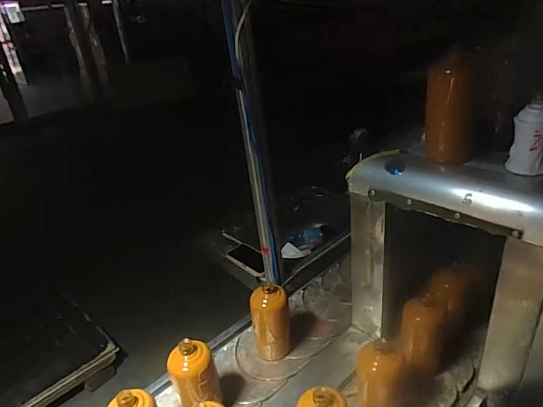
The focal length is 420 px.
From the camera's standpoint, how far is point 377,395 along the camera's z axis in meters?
0.737

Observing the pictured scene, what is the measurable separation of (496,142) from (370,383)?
0.491m

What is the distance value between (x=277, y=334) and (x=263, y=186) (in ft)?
1.210

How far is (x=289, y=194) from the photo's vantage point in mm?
1740

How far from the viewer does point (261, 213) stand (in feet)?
3.658

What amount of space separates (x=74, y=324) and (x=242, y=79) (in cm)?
156.2

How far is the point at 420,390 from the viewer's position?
2.631 ft

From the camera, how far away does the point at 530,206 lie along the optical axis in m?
0.610

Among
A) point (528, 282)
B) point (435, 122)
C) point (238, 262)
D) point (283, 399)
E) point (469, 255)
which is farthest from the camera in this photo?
point (238, 262)

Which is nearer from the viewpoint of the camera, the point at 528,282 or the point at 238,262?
the point at 528,282

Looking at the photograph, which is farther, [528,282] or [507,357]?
[507,357]

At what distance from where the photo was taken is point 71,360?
6.079 feet

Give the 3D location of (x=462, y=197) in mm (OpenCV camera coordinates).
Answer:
(316, -10, 681)

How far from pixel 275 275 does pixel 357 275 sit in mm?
327

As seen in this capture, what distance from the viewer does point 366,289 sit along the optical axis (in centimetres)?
91.9

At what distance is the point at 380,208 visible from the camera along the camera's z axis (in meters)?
0.790

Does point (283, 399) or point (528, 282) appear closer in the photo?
point (528, 282)

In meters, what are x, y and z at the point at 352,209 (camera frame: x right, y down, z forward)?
(0.164, 0.012, 0.839)

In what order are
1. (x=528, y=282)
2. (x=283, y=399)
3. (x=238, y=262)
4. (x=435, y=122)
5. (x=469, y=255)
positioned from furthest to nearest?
(x=238, y=262) → (x=469, y=255) → (x=283, y=399) → (x=435, y=122) → (x=528, y=282)

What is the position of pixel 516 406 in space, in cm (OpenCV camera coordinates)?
(45.8, 37.9, 75.8)

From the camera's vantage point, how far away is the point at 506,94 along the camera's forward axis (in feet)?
2.371

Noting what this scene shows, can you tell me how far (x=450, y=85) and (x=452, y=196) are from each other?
0.592 feet
